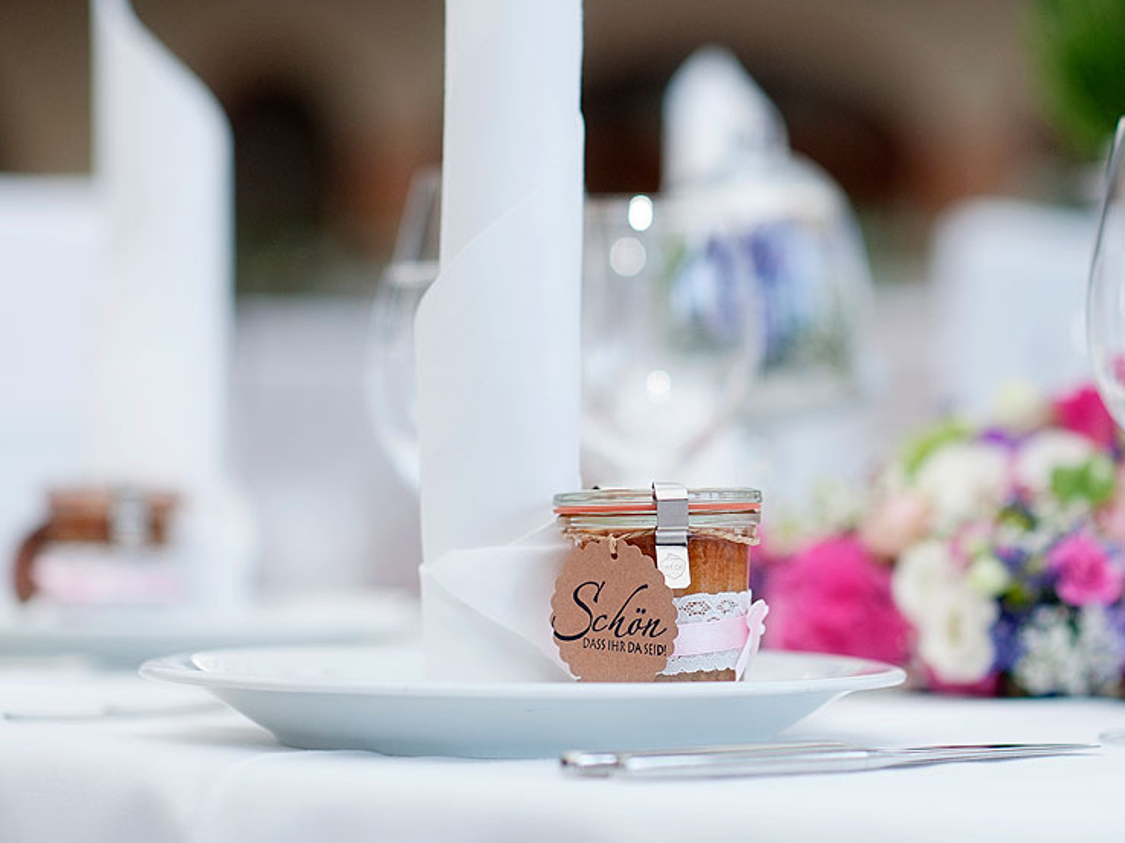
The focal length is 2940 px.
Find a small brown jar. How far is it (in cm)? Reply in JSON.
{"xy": [698, 548], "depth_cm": 101.8}
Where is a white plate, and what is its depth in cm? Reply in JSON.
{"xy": [508, 708], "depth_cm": 96.7}
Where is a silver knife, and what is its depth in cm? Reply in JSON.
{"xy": [790, 761], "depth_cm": 93.4}
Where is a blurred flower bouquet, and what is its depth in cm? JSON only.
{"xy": [1064, 563], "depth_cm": 127.0}
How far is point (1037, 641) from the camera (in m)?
1.260
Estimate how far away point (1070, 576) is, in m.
1.270
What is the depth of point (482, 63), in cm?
108.3
